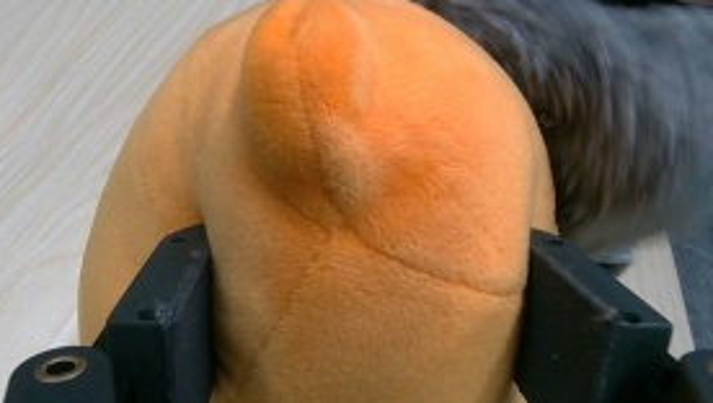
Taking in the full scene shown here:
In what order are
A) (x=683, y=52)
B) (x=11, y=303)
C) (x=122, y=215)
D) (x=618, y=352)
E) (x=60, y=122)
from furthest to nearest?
(x=60, y=122)
(x=11, y=303)
(x=683, y=52)
(x=122, y=215)
(x=618, y=352)

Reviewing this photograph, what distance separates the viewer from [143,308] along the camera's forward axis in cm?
6.7

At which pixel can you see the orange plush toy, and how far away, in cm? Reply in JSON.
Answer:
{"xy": [331, 238], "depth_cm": 7.7}

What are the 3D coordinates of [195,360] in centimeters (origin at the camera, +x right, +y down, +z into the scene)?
(-2.2, 2.2, 7.4)

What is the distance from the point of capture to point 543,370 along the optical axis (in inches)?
3.15

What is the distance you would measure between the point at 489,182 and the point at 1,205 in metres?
0.226

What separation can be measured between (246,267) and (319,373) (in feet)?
0.060

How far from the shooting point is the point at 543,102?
12.0 centimetres

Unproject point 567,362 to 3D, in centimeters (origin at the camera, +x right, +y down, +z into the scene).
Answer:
(2.7, 2.1, 7.4)

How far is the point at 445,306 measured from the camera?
0.252 feet

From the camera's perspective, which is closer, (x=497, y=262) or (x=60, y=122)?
(x=497, y=262)

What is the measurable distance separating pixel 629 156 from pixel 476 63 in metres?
0.055

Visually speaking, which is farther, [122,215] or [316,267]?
[122,215]

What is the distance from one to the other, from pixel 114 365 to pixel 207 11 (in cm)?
34.3

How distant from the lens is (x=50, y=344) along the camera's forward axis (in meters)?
0.186

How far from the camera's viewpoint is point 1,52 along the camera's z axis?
308 millimetres

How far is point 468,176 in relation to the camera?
0.080 m

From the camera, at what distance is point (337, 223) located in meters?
0.078
